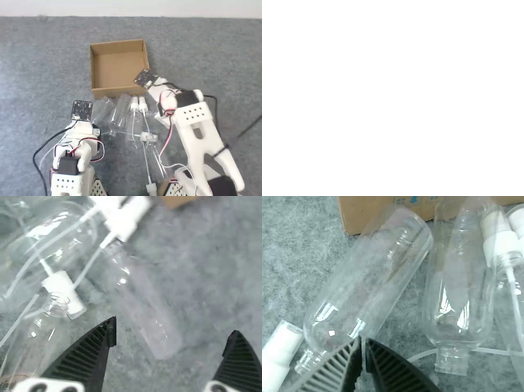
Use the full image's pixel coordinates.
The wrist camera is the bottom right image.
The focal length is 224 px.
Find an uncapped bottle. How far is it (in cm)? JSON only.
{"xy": [367, 285], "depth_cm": 16.5}
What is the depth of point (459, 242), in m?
0.158
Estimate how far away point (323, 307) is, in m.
0.161
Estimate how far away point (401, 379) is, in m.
0.096
